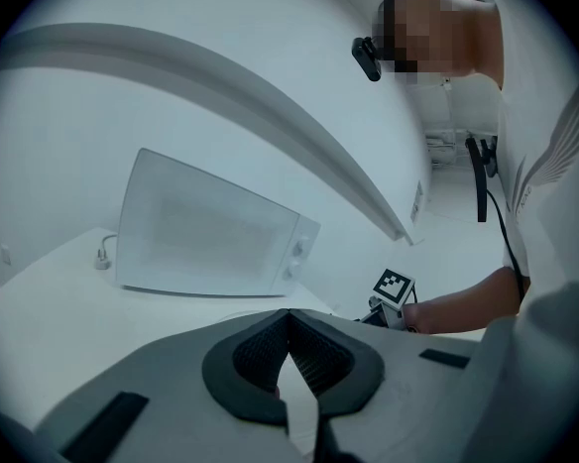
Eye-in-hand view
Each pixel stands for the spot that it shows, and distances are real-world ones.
How distant is the point at (393, 186) from the point at (391, 154)?
~0.300 meters
Depth comparison between the point at (393, 186) and the point at (388, 235): which is farther?
the point at (388, 235)
How much deeper does the point at (427, 235) sit in the image than the point at (361, 172)?
~1.147 meters
Taking depth into account, what's the distance between the point at (292, 152) and the point at (427, 235)?
~2.782 meters
